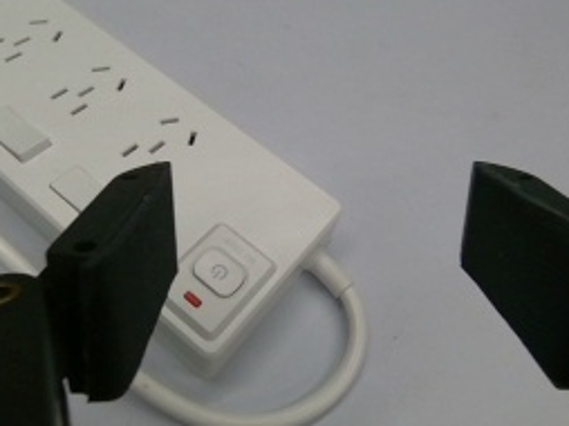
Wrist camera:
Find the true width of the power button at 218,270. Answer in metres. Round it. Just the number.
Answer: 0.02
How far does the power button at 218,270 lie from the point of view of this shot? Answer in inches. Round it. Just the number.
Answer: 7
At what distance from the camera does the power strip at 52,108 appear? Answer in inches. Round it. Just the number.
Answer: 8
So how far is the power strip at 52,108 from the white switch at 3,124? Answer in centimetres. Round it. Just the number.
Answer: 2
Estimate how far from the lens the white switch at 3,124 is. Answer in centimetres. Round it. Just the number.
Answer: 20
